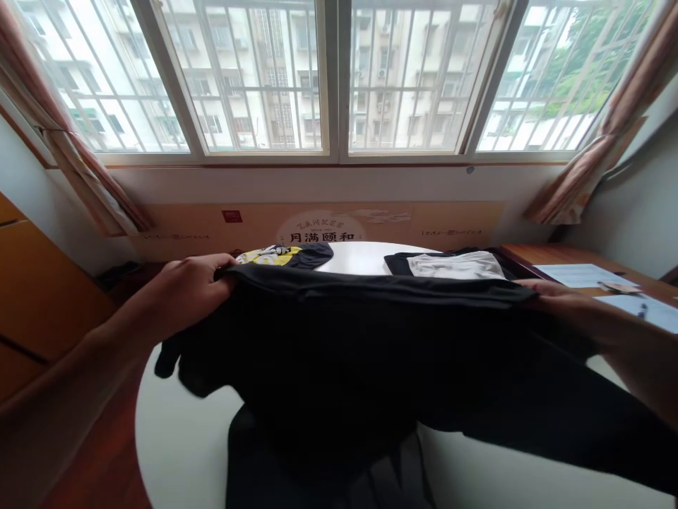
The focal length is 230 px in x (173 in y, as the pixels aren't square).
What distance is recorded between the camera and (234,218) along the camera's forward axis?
139.3 cm

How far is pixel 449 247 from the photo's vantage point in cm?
162.0

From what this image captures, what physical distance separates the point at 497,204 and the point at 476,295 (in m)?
1.576

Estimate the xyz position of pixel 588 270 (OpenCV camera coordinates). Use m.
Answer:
(1.185, 0.099, 1.082)

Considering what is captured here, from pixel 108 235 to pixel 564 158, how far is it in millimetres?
2695

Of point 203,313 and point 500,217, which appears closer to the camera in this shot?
point 203,313

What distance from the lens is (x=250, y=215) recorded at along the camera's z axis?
1.392m

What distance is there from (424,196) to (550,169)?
733mm

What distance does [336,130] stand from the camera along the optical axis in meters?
1.158

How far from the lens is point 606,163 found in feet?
3.962

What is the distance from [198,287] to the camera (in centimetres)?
21.2

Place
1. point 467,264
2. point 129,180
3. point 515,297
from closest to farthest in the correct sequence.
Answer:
point 515,297 → point 467,264 → point 129,180

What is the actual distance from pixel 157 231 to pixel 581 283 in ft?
7.466

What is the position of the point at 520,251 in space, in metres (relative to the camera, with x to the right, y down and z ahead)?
(1.029, -0.021, 1.286)

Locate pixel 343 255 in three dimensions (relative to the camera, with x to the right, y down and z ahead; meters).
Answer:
(0.027, 0.011, 1.500)

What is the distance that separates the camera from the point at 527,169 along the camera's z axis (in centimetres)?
132.4

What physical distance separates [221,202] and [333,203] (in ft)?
2.156

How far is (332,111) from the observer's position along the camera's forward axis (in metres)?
1.106

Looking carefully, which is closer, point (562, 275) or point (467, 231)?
point (562, 275)

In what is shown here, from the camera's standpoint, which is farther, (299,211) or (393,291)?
(299,211)

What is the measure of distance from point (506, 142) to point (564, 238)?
99.8 centimetres

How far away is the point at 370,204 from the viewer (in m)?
1.410

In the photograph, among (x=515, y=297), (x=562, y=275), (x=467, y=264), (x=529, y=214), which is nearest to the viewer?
(x=515, y=297)
